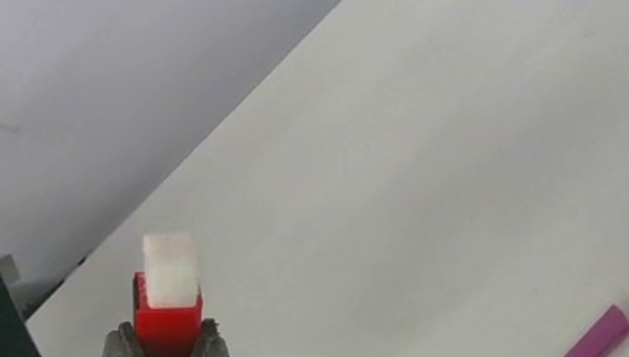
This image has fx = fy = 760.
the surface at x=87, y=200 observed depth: 73.4 centimetres
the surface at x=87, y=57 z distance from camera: 68.0 centimetres
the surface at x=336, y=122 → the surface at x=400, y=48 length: 7.8 centimetres
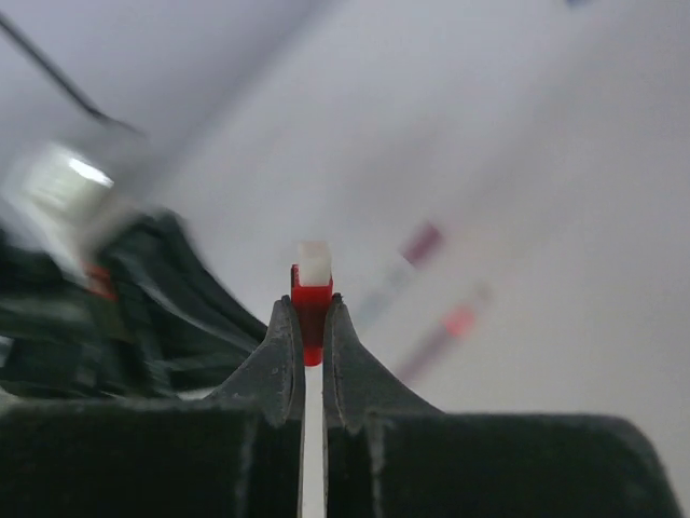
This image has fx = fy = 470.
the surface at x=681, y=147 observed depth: 37.9 centimetres
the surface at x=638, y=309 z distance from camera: 34.1 centimetres
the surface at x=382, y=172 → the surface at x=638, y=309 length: 26.4 centimetres
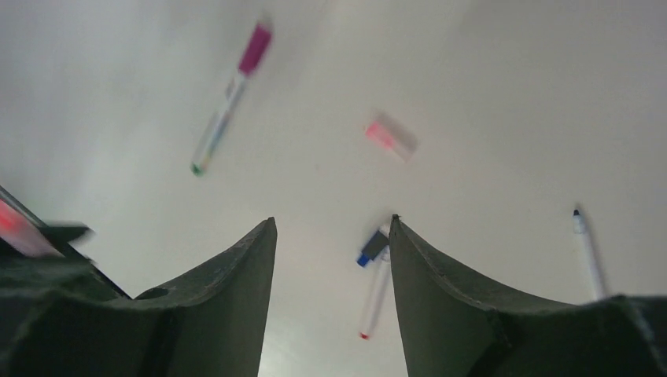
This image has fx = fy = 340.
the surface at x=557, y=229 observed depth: 24.0 centimetres
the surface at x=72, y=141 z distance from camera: 35.2 centimetres
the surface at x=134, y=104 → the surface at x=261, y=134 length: 14.0 centimetres
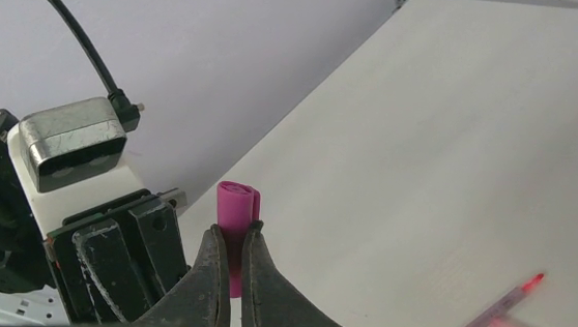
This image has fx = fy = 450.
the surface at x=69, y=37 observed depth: 64.5 centimetres
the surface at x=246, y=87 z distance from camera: 83.0 centimetres
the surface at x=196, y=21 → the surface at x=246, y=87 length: 15.1 centimetres
